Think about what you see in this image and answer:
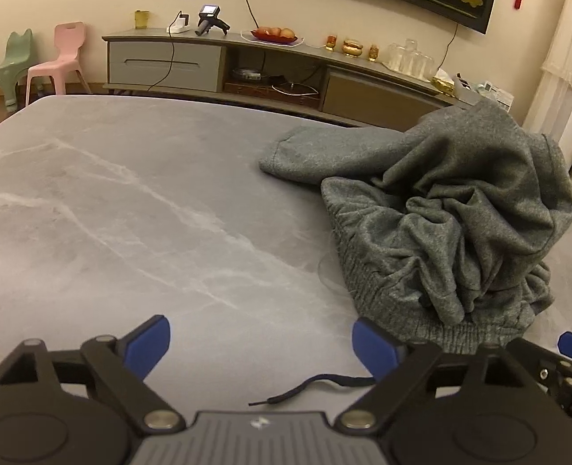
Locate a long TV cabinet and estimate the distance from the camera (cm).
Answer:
(259, 64), 158.1 cm

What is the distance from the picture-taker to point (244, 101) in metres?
1.457

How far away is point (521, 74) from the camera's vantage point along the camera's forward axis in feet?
4.953

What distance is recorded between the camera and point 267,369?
0.635 feet

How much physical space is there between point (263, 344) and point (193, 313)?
52mm

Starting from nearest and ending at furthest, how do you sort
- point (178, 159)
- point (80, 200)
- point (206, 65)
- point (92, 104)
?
point (80, 200)
point (178, 159)
point (92, 104)
point (206, 65)

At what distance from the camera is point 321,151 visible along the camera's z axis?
1.170 feet

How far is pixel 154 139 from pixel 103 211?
0.160 metres

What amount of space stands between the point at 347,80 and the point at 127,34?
1.101 meters

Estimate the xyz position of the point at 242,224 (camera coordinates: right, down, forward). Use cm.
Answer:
(-3.9, -0.7, 29.7)

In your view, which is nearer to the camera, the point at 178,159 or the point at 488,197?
the point at 488,197

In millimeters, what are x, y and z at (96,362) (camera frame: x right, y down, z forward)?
(-51, 35, 73)

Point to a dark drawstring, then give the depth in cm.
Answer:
[347, 381], 19.5 cm

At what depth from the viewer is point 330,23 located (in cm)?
150.8

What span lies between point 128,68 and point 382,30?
4.441 feet

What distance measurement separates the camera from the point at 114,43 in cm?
127.9

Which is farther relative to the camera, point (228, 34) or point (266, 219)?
point (228, 34)

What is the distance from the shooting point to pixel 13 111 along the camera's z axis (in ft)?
4.712

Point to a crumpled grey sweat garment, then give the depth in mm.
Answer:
(445, 219), 224 mm

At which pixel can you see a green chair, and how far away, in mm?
(9, 68), 1312 mm

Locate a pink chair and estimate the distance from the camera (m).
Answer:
(60, 60), 1.473 m

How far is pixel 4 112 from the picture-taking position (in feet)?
4.631

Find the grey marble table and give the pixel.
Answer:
(82, 210)
